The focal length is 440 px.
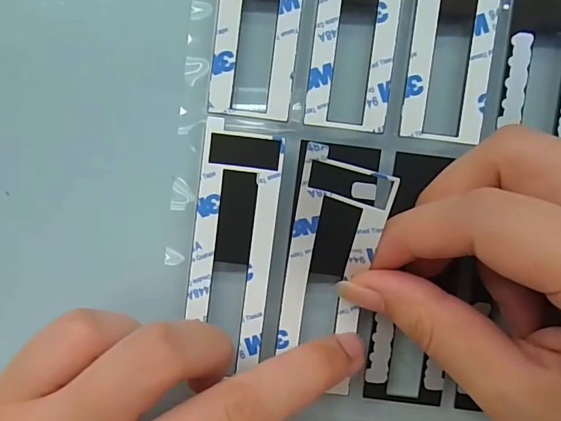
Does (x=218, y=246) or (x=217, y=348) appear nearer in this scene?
(x=217, y=348)

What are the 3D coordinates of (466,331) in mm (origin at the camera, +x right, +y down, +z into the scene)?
(53, 34, 125)

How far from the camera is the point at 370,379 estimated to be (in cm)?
15.7

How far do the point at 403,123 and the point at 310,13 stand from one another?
48 mm

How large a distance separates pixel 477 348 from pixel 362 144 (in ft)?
0.237

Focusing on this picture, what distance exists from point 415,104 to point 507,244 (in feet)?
0.207

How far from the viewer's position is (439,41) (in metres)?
0.150

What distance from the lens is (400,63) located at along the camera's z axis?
0.492 ft

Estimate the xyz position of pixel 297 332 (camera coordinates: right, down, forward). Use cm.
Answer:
(0.6, 4.3, 15.6)

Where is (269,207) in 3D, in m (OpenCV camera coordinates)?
(-0.004, -0.001, 0.153)

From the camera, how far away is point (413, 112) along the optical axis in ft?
0.496

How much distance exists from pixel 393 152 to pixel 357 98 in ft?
0.072

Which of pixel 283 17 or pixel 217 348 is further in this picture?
pixel 283 17

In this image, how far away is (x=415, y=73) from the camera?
15.0 centimetres

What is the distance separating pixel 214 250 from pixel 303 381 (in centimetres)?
5.3

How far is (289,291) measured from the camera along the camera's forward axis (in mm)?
154

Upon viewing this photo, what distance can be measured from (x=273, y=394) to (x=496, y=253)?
69mm

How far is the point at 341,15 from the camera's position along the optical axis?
0.149 metres

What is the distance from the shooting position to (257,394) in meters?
0.119

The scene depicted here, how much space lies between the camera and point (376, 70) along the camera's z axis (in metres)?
0.150

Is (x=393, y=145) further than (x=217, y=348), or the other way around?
(x=393, y=145)
